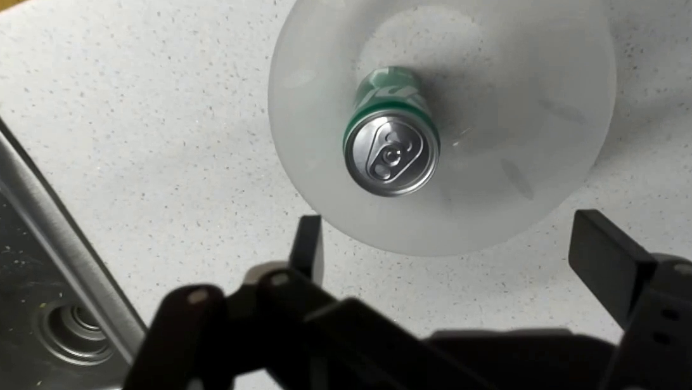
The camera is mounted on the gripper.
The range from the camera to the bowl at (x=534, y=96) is 34 centimetres.
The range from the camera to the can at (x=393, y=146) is 25 centimetres.
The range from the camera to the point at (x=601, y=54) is 27 centimetres.
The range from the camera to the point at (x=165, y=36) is 35 centimetres.
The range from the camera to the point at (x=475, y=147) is 36 centimetres.
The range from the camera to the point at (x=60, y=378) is 53 centimetres.
